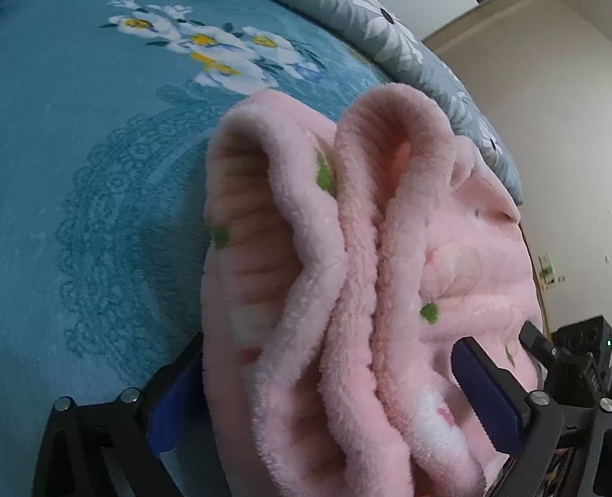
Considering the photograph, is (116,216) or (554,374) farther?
(554,374)

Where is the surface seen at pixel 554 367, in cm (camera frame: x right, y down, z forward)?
(20.9, 10.2, 15.3)

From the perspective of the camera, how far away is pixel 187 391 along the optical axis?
8.0 cm

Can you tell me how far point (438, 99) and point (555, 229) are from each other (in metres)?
1.78

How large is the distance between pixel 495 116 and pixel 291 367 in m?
2.76

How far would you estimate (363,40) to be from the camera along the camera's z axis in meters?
0.37

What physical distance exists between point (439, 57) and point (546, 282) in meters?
2.69

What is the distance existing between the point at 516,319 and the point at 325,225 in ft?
0.59

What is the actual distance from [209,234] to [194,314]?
4.0cm

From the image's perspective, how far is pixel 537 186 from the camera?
156.4 cm

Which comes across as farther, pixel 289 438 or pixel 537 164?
pixel 537 164

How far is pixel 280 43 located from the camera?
25.4cm

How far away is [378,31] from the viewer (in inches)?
14.13

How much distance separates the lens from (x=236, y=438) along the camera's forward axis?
75 millimetres

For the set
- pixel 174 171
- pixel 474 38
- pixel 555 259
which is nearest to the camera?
pixel 174 171

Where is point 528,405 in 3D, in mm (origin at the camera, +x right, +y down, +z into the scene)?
(62, 45, 52)

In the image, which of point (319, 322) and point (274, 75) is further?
point (274, 75)

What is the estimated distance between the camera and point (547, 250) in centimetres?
145.3

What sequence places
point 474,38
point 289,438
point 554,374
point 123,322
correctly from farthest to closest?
point 474,38, point 554,374, point 123,322, point 289,438

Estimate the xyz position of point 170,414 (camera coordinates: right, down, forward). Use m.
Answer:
(-0.042, 0.049, 0.066)

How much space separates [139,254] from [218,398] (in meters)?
0.07

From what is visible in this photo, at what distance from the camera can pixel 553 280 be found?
4.528 ft

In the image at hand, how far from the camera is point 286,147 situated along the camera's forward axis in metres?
0.07
